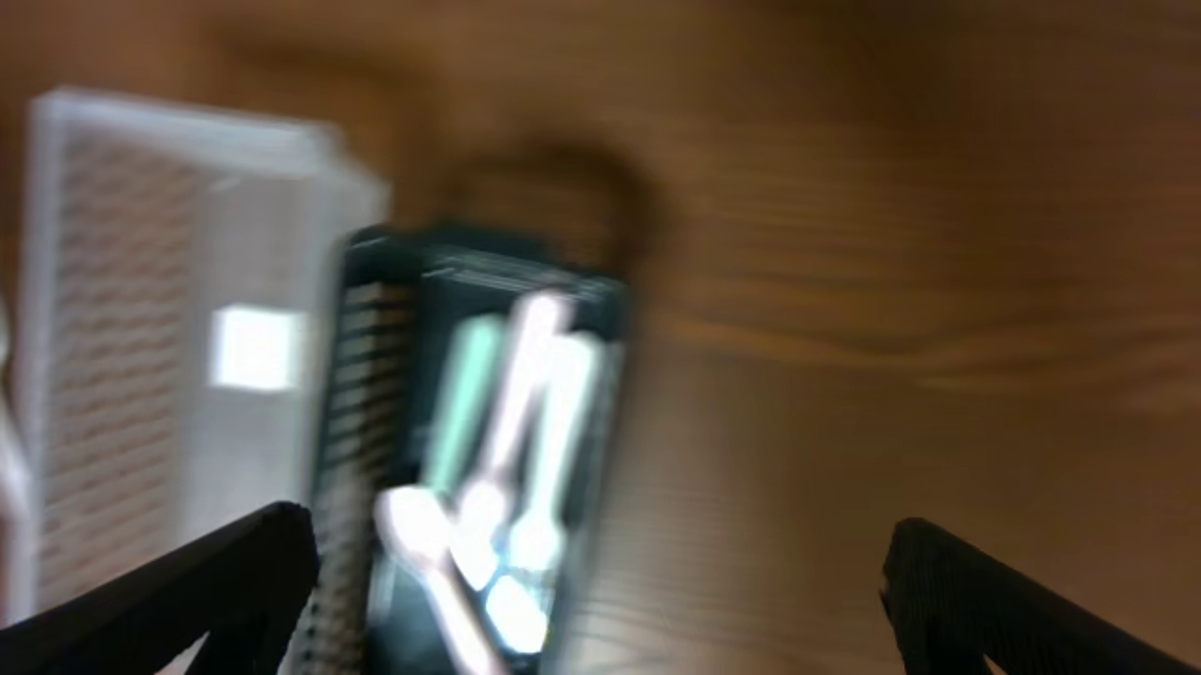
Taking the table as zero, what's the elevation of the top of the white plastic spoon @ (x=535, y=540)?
1.7cm

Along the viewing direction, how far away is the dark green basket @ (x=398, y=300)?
32.9cm

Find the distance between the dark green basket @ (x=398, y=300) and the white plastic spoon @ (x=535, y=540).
15.4cm

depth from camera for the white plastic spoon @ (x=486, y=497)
34.3cm

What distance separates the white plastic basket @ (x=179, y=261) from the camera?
34.8cm

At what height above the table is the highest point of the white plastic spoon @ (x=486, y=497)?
1.5cm

